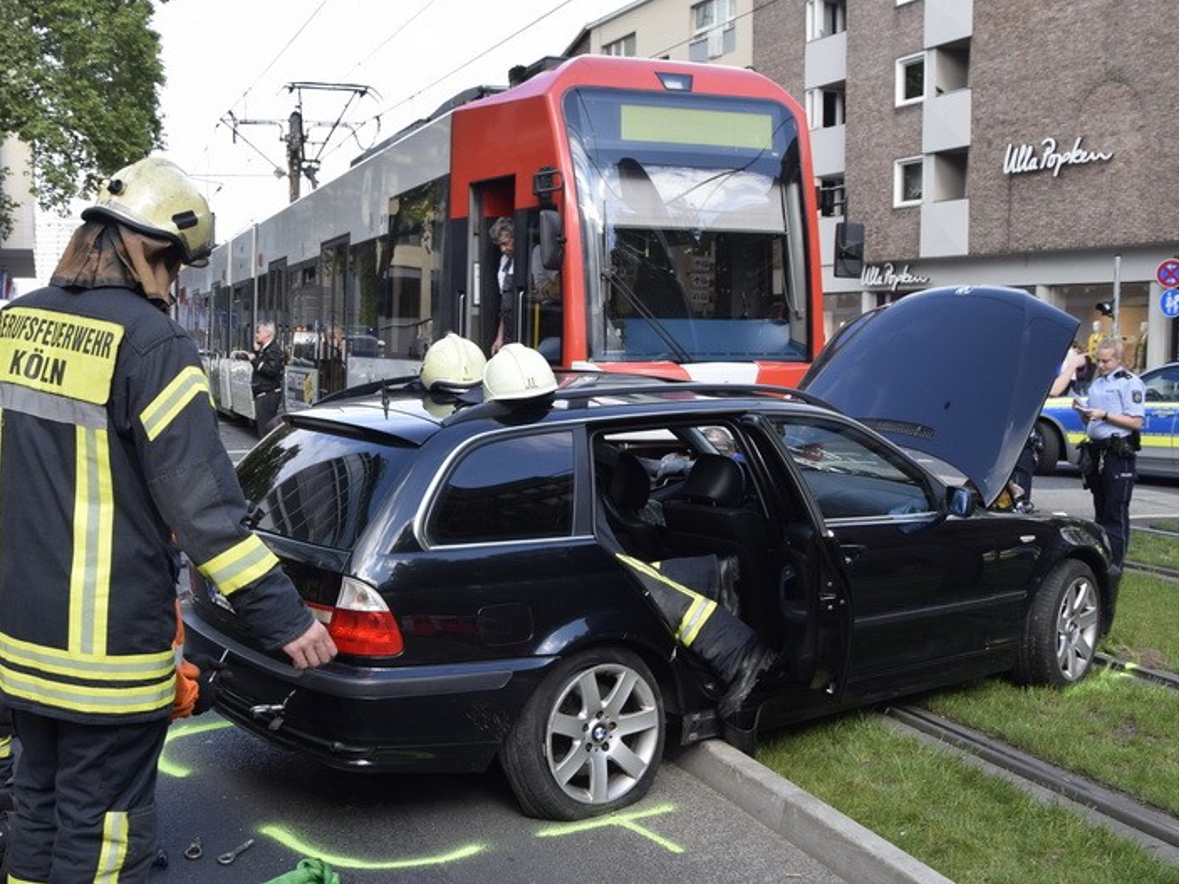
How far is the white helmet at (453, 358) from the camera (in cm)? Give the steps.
Edge pixels: (422, 361), (487, 361)
Real span: about 28.1 cm
Span in pixels = 487 - 422 = 65 px
Focal length: about 1390 px
Depth = focal length * real span / span in pixels = 1390 * 28.1 / 65 = 600.9 cm
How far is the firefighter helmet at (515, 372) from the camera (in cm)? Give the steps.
Edge pixels: (482, 379), (557, 380)
Real span: about 27.2 cm
Span in pixels = sqrt((557 - 482)^2 + (380 - 379)^2) = 75 px
Depth = focal length * real span / span in pixels = 1390 * 27.2 / 75 = 504.1 cm
